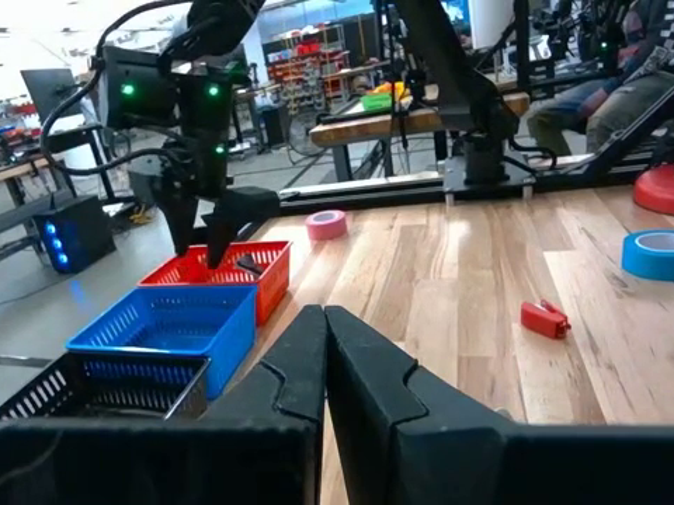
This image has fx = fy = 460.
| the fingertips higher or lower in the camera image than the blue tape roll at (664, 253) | lower |
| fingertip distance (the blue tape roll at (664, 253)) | 43 cm |
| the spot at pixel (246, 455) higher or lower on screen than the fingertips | lower |
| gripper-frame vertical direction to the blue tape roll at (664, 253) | down |
